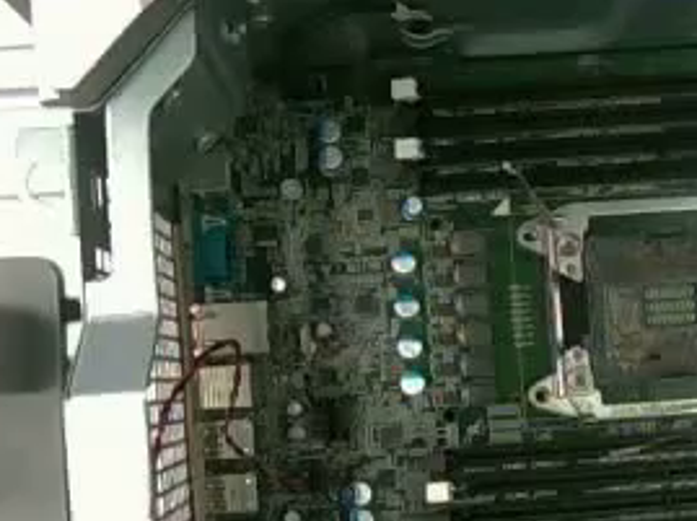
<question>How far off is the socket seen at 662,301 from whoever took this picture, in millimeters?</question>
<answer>Roughly 354 millimeters from the viewpoint.</answer>
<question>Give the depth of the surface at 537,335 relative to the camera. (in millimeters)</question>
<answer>About 356 millimeters.</answer>
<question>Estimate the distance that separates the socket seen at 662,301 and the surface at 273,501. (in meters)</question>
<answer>0.152 meters or so.</answer>
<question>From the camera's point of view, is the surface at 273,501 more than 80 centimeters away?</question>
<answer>Nope.</answer>
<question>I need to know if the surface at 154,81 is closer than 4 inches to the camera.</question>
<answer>Nope.</answer>
